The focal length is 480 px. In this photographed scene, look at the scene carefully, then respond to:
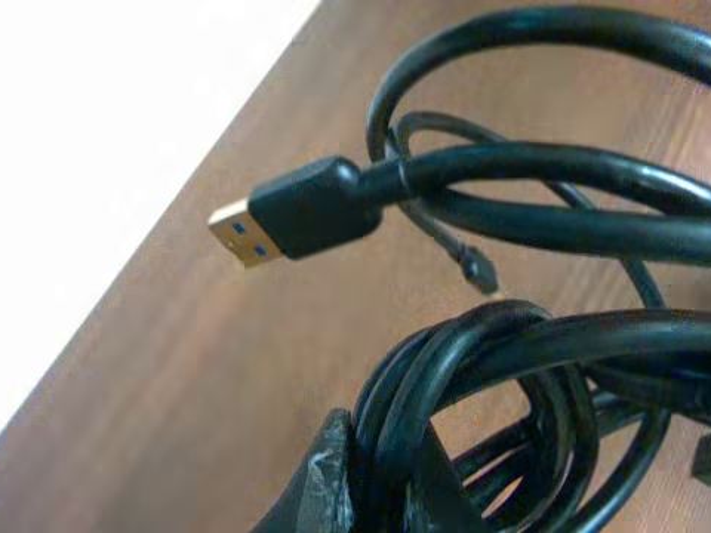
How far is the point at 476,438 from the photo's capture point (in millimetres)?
318

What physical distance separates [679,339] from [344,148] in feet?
1.33

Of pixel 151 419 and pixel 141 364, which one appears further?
pixel 141 364

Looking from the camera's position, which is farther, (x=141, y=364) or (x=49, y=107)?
(x=141, y=364)

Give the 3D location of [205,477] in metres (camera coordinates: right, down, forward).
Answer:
(-0.114, 0.161, 0.373)

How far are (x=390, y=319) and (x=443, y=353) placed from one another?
29.0 cm

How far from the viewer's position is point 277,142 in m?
0.49

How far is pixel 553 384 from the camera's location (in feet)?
0.33

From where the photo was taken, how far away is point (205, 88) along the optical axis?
49.9 cm

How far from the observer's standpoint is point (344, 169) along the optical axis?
0.333ft

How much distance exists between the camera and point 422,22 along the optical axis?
498 mm

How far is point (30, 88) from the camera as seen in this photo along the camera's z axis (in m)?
0.38

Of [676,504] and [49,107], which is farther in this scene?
[49,107]

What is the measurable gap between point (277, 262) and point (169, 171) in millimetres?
167

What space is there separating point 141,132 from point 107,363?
0.21m

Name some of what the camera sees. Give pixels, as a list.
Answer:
- coils [594,356]

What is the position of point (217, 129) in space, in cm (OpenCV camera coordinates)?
(-14.8, -14.8, 52.9)

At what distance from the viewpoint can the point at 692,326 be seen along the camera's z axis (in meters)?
0.08
